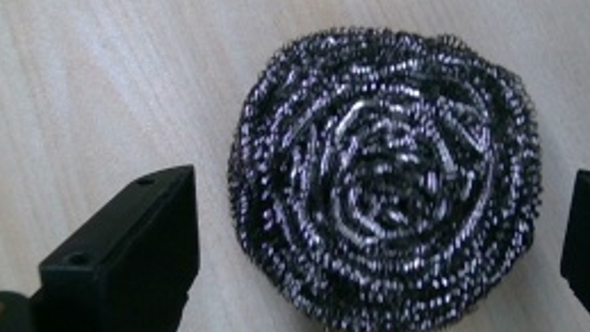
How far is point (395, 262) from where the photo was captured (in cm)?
8.3

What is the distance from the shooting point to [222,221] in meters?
0.127

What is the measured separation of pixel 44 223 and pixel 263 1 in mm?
81

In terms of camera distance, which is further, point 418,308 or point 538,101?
point 538,101

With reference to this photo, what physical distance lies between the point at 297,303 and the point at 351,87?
0.131 ft

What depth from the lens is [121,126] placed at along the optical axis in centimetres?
13.2

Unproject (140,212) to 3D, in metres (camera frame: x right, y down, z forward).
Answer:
(-0.023, 0.007, 0.077)

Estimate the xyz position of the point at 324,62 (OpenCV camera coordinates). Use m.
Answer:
(0.005, -0.018, 0.088)

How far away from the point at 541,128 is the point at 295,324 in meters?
0.077

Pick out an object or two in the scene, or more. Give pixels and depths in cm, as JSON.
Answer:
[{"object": "scourer", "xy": [386, 178], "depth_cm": 8.2}]

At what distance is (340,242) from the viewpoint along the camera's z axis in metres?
0.084

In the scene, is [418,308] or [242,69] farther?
[242,69]

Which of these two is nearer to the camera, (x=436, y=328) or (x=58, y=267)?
(x=58, y=267)

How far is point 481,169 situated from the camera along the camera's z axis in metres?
0.082

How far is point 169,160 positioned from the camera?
0.425ft

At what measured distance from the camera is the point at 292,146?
8.7cm

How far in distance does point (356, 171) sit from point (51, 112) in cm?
9.2

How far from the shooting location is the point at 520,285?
0.116m
